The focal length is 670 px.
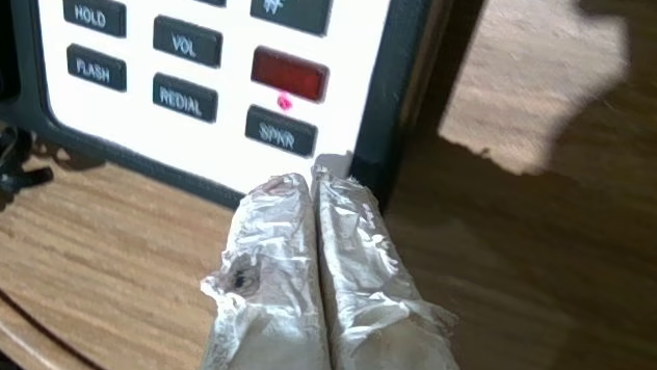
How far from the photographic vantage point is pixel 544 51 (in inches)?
5.67

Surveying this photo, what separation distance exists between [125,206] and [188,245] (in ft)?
0.076

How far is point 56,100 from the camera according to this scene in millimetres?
150

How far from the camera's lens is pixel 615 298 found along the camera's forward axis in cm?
16.0

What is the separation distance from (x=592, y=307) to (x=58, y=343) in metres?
0.173

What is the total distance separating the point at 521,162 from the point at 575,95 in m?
0.018

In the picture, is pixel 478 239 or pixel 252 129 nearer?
pixel 252 129

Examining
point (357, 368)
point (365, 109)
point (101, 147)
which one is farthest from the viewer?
point (101, 147)

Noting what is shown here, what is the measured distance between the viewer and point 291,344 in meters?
0.082

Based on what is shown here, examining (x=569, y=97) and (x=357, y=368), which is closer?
(x=357, y=368)

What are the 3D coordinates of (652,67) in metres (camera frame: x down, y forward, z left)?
(-0.023, 0.140, -0.063)

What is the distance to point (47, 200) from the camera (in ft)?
0.671

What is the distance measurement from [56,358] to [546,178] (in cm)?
17.4

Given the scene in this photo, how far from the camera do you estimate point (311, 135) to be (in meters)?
0.132

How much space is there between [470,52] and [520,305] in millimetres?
62

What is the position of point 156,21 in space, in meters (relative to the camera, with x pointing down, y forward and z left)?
(-0.032, 0.131, 0.034)

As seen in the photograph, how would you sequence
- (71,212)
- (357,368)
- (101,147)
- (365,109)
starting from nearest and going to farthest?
1. (357,368)
2. (365,109)
3. (101,147)
4. (71,212)

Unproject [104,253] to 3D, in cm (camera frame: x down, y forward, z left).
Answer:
(2.2, 20.5, 7.2)

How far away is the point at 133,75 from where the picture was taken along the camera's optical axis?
139 mm

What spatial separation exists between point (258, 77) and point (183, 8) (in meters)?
0.019

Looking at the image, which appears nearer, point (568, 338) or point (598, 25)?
point (598, 25)

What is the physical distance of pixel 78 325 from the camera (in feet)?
0.720

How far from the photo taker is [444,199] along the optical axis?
0.164 m
